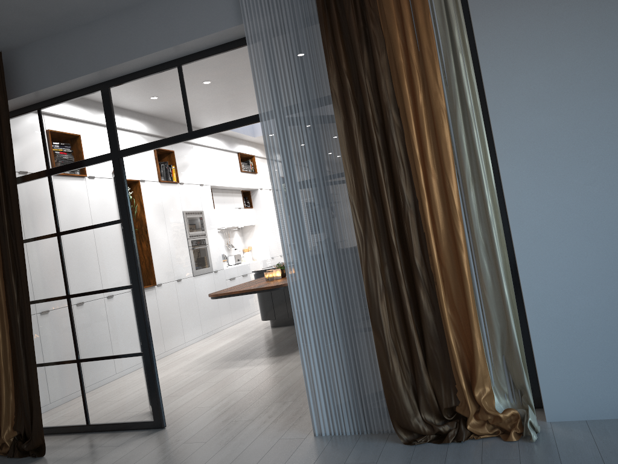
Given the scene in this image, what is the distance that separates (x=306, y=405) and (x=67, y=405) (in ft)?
6.50

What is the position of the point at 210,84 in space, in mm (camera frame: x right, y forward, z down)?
(-710, 3871, -962)

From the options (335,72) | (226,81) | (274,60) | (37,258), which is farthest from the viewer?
(37,258)

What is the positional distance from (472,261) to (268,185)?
869 cm

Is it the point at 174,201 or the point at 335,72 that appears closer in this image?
the point at 335,72

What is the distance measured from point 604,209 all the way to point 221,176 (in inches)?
291

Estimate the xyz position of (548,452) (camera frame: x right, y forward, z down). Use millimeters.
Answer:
(1174, 2626, 1151)

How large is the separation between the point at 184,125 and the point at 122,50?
680mm

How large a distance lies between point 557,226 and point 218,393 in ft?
10.7

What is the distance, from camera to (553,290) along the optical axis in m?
2.96

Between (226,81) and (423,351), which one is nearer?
(423,351)

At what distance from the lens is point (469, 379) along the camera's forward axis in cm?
302

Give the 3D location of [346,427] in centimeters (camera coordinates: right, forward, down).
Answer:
(23, 330, 129)

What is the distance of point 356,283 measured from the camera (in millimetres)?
3268

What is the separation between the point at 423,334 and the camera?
306cm

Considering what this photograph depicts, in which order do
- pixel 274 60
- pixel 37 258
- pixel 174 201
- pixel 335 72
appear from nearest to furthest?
1. pixel 335 72
2. pixel 274 60
3. pixel 37 258
4. pixel 174 201

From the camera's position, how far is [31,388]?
4.02 metres

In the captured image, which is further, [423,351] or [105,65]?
[105,65]

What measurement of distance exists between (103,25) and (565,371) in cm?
380

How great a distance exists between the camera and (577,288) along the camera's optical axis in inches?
115

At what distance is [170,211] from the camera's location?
25.7 ft

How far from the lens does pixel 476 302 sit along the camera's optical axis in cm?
305

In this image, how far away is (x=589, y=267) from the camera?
2897 millimetres
